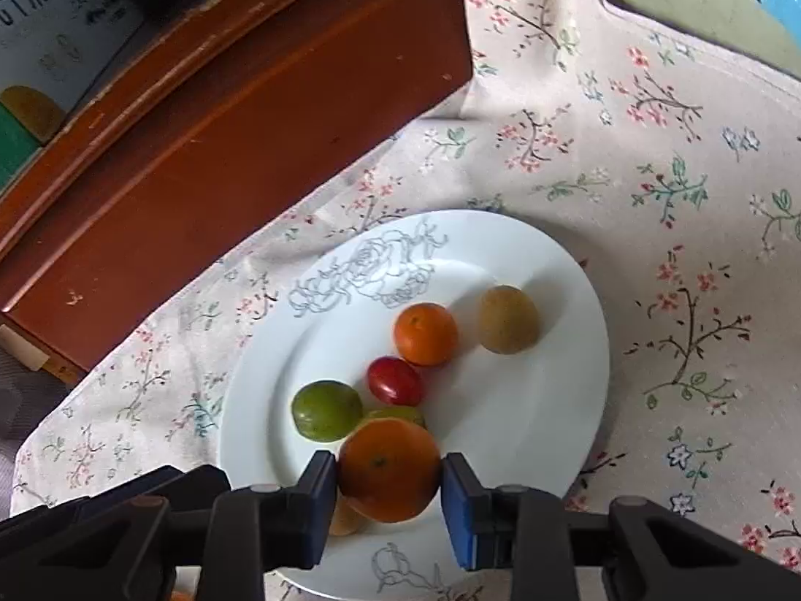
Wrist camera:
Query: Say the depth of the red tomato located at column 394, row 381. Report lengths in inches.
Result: Looks like 9.4 inches.
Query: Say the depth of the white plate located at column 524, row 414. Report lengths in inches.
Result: Looks like 8.5 inches.
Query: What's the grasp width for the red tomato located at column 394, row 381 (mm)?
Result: Somewhere near 26 millimetres.
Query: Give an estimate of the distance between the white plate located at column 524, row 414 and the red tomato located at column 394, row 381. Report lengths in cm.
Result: Best guess: 5.9 centimetres.
